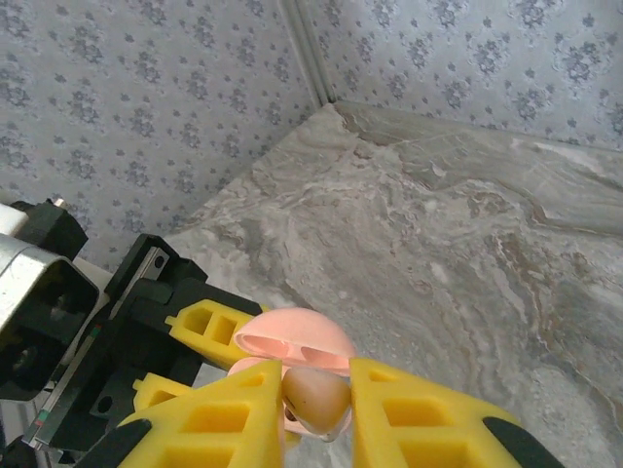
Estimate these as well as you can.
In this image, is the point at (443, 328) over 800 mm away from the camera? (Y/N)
N
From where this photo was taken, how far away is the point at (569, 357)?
33.1 cm
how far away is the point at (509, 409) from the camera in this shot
31.9 cm
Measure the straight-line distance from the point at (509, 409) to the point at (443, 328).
9.3 cm
